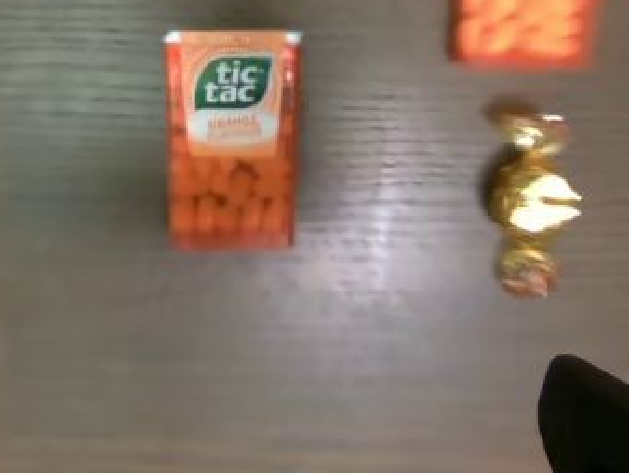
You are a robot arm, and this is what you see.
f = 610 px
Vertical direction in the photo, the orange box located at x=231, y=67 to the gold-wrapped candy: down.
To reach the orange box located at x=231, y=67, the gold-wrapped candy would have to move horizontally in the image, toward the left.
